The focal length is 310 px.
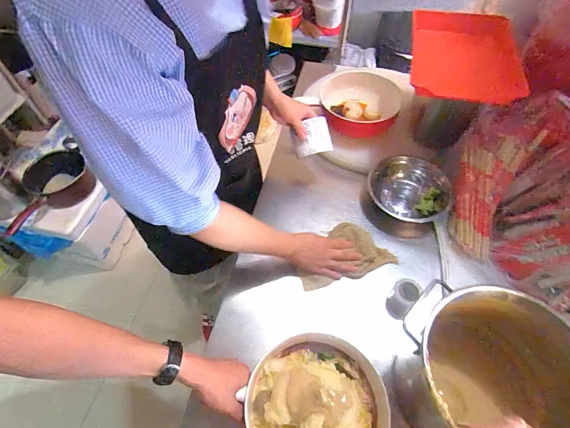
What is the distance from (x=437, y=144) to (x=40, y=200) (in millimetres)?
1503

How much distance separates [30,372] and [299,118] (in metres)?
0.64

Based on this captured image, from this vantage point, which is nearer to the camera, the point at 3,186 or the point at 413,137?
the point at 413,137

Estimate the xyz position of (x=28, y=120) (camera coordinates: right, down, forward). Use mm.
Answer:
(-1325, -481, 1626)

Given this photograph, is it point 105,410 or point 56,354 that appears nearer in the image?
point 56,354

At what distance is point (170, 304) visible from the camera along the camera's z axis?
1.59m

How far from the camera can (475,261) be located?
642 mm

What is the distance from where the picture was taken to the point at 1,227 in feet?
4.25

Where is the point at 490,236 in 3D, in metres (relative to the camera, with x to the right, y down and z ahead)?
(0.420, 0.046, 0.644)

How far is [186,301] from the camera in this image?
160.4 cm

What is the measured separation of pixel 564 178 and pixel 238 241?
2.018 ft

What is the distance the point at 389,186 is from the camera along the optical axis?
0.78 meters

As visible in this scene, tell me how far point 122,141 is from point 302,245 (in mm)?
364

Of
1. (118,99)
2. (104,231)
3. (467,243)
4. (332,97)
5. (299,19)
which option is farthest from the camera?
(299,19)

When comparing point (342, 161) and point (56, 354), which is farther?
point (342, 161)

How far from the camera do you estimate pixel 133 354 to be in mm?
404

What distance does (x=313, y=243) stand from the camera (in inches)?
24.93

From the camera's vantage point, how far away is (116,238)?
150.8 cm

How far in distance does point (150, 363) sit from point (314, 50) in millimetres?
1822

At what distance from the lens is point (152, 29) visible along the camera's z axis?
33.1 cm

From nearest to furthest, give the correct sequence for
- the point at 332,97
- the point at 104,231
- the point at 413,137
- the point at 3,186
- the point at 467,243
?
the point at 467,243
the point at 413,137
the point at 332,97
the point at 3,186
the point at 104,231

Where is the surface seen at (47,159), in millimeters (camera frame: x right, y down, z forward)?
(-1024, -233, 1357)

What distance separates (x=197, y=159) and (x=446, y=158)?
22.67 inches
